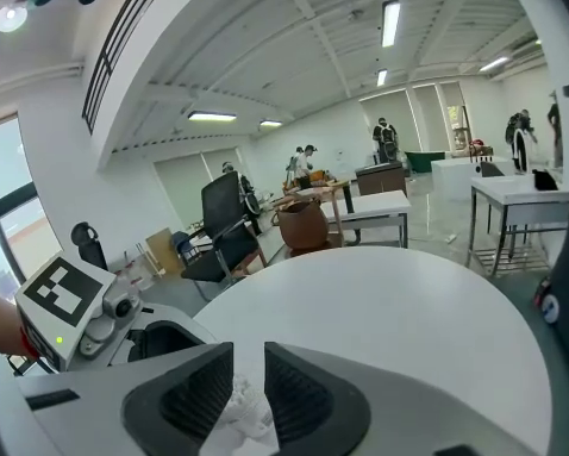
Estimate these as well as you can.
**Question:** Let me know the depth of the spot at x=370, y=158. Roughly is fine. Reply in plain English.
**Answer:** It's 5.1 m away.

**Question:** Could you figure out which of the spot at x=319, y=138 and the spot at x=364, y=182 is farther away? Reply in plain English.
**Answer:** I'd go with the spot at x=319, y=138.

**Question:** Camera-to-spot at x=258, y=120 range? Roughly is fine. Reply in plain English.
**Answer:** It's roughly 4.9 m from the lens.

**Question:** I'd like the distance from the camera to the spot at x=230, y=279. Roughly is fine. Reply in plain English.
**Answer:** Its depth is about 1.1 m.

